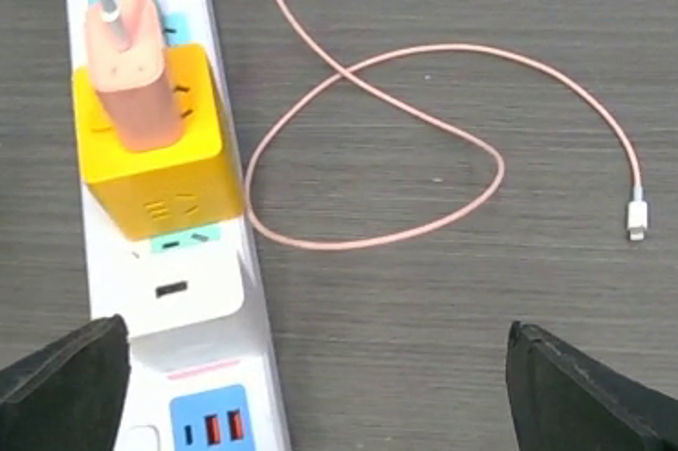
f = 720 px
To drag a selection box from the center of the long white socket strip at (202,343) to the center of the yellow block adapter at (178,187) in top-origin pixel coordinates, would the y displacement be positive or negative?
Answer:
negative
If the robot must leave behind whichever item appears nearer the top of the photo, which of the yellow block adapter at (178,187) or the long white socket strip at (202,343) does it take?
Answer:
the long white socket strip
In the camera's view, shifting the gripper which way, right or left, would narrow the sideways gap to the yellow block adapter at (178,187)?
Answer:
left
